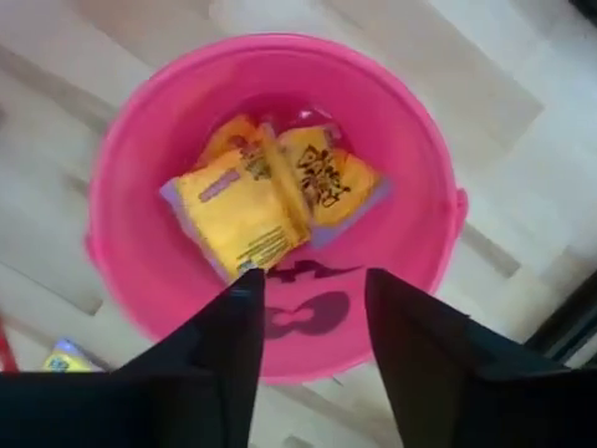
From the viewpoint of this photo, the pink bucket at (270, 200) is 215 millimetres away.
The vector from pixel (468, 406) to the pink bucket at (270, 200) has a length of 163 millimetres.
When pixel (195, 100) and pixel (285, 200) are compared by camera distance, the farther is pixel (285, 200).
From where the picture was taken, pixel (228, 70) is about 157 millimetres away.
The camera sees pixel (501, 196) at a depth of 284 millimetres.
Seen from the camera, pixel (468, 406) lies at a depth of 62 millimetres.
